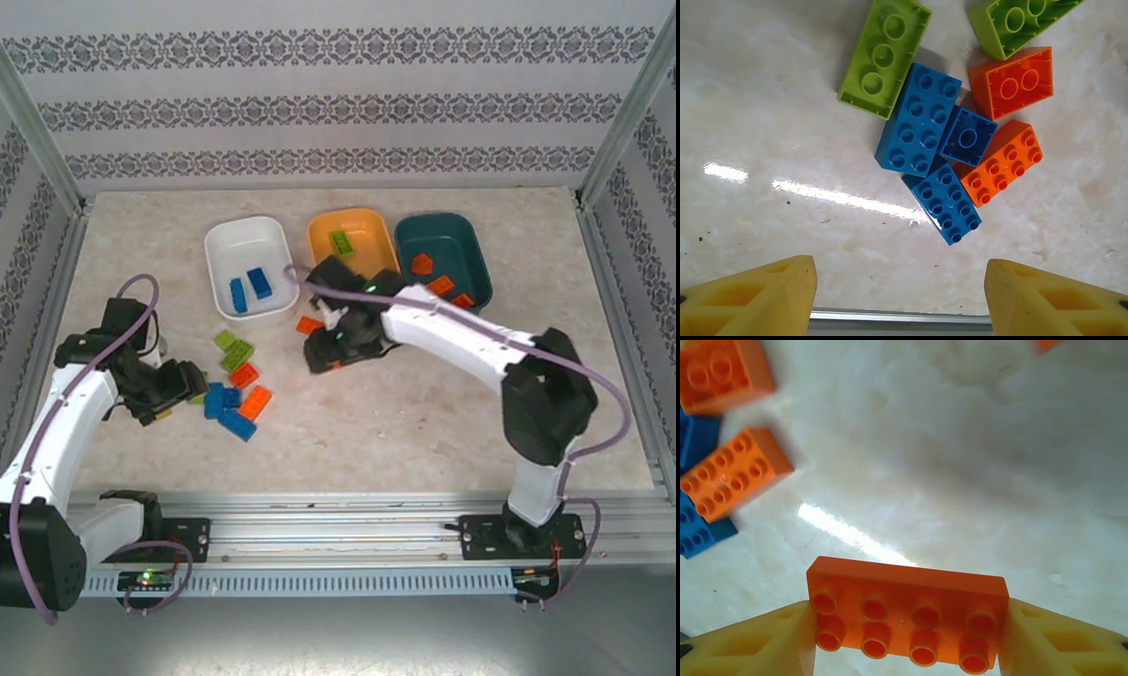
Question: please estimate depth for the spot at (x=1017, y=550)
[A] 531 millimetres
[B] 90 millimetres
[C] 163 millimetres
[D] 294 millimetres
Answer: C

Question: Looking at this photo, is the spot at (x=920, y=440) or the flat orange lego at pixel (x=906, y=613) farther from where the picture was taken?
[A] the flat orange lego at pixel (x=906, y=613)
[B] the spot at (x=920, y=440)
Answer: B

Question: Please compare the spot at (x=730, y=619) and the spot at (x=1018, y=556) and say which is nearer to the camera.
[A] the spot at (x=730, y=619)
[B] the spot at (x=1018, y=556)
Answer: B

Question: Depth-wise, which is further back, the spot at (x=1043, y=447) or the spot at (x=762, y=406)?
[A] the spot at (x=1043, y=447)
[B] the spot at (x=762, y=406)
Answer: B

